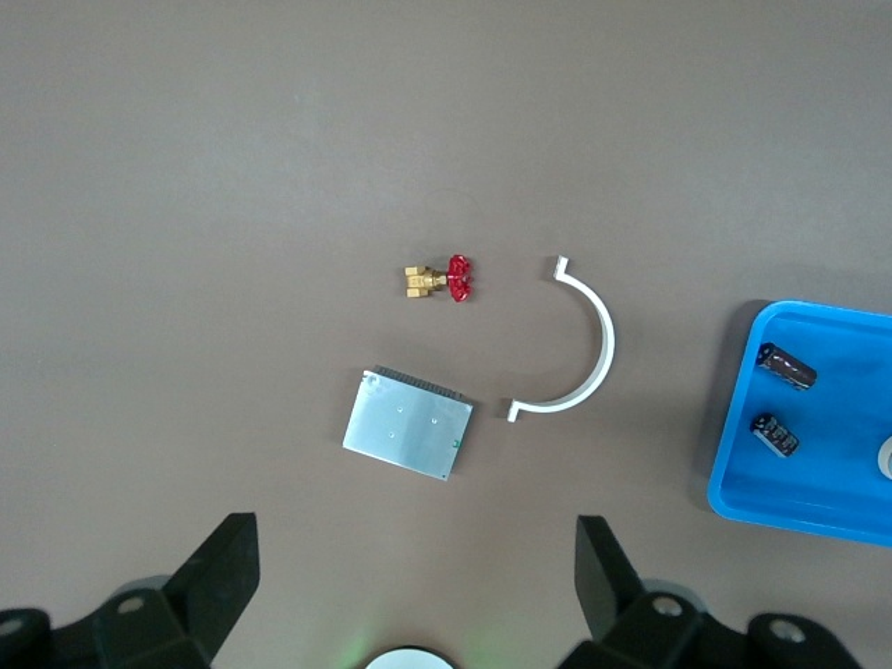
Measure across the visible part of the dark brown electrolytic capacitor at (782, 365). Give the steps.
Actual size ≈ 6.6 cm
Edges: (760, 351), (813, 384)
Size in the image = √((813 − 760)² + (384 − 351)²) = 62 px
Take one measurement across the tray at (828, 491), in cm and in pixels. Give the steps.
Actual size ≈ 26.7 cm
Edges: (797, 530), (835, 306)
Size in the image = √((835 − 797)² + (530 − 306)²) = 227 px
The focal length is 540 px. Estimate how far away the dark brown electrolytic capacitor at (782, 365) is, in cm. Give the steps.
Depth = focal length × actual size ÷ size in the image = 540 × 6.6 ÷ 62 = 57.5 cm
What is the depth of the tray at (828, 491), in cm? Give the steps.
Depth = focal length × actual size ÷ size in the image = 540 × 26.7 ÷ 227 = 63.5 cm
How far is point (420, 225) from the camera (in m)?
0.621
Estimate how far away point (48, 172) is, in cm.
63.2
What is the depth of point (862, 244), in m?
0.599
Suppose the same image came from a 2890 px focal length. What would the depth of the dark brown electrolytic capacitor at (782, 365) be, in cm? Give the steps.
Depth = focal length × actual size ÷ size in the image = 2890 × 6.6 ÷ 62 = 307.6 cm
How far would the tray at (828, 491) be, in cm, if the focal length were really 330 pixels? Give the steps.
Depth = focal length × actual size ÷ size in the image = 330 × 26.7 ÷ 227 = 38.8 cm
